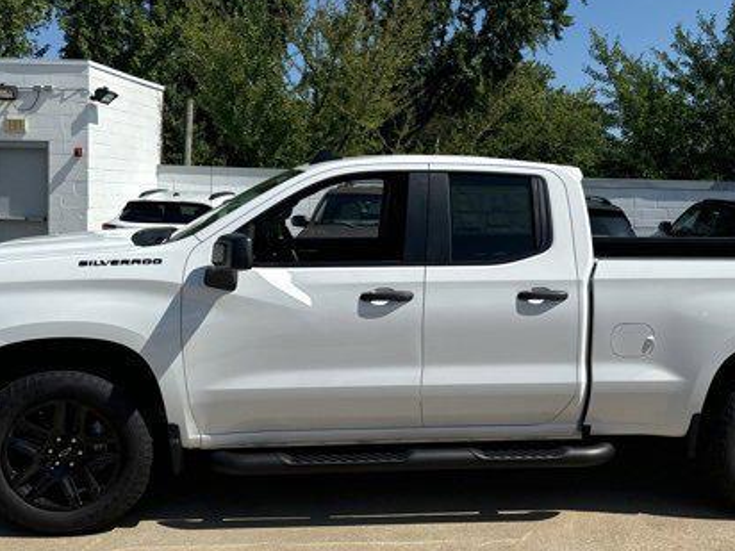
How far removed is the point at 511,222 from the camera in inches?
180

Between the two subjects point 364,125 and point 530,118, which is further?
point 530,118

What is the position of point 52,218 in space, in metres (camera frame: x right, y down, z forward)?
(-4.96, -0.91, 14.19)

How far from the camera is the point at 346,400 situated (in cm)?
442

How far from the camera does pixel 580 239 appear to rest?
4.50 meters

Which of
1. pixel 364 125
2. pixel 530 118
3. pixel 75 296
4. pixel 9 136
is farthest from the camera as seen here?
pixel 530 118

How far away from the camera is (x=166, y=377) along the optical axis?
437 cm

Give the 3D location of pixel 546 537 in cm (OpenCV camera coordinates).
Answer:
(92, 134, 449)

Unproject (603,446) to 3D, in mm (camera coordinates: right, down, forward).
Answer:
(1242, 898, 4570)

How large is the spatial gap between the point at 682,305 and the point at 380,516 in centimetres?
195

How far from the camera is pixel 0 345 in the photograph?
4.33 meters

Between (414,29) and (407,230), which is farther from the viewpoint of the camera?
(414,29)

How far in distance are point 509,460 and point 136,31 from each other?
29.2 meters

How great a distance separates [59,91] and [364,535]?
1138 centimetres

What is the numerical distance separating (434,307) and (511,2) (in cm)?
3190

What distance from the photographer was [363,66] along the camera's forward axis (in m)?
19.7

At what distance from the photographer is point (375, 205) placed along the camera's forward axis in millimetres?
5132

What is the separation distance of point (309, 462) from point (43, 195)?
11.3 metres

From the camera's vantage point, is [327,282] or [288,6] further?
[288,6]

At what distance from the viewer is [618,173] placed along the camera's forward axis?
814 inches

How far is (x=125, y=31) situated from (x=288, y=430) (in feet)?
95.0

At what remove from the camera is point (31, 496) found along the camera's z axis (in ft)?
14.7

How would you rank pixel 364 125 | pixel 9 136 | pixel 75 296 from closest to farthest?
pixel 75 296, pixel 9 136, pixel 364 125
